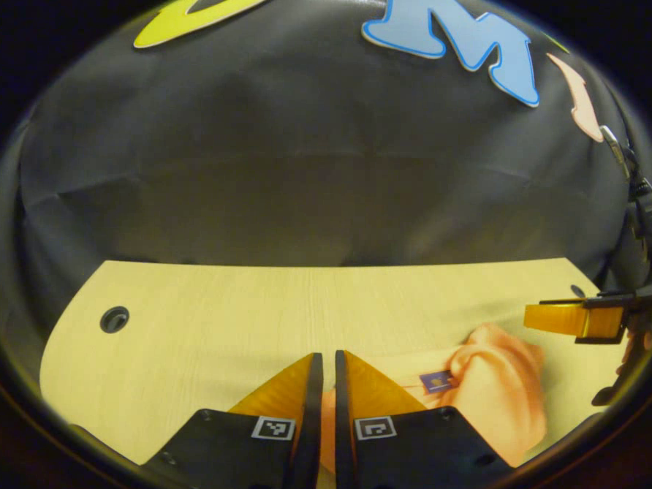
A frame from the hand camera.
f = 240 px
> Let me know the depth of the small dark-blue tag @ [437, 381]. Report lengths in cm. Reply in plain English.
The depth is 18.0 cm.
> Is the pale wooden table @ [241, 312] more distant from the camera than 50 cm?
no
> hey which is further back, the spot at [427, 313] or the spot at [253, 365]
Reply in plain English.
That's the spot at [427, 313].
